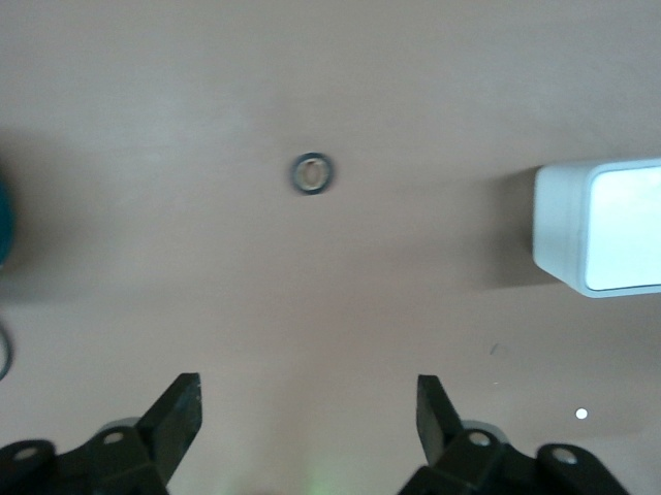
The bin seen at (603, 227): lateral and vertical shift needed to align the TCP (meters)? No need to be exact. Answer in JSON. Positive means right and up. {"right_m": 0.30, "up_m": 0.07}
How far to go forward till I'm level with the bin seen at (603, 227) (meters)? No need to be exact. Answer in JSON. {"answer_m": 0.27}
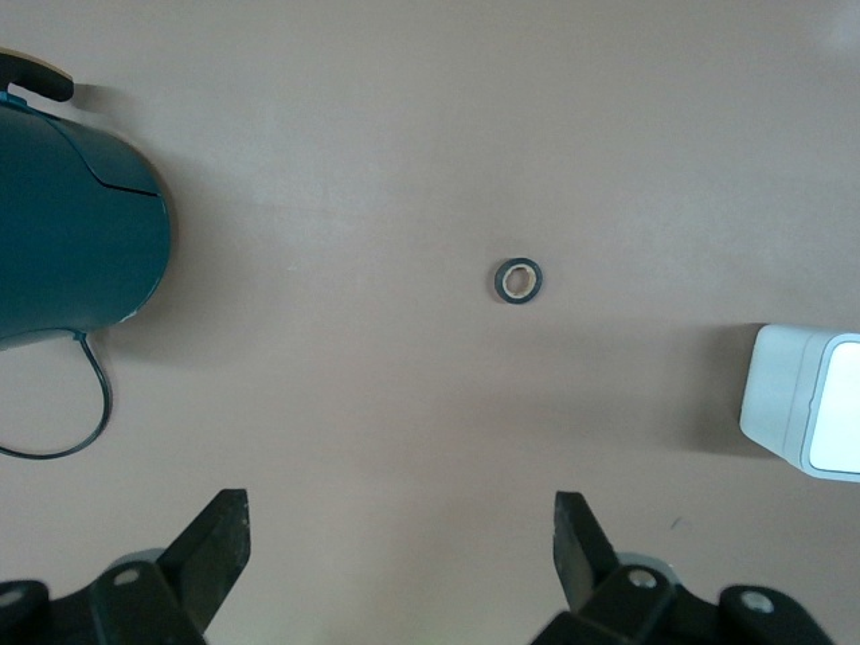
The big dark teal container seen at (67, 229): lateral and vertical shift needed to align the TCP (meters)? No need to be exact. Answer in JSON. Count right and up as positive. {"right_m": -0.29, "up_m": 0.12}
How far to go forward till I'm level with the big dark teal container seen at (67, 229) (meters)? No need to be exact. Answer in JSON. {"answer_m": 0.27}
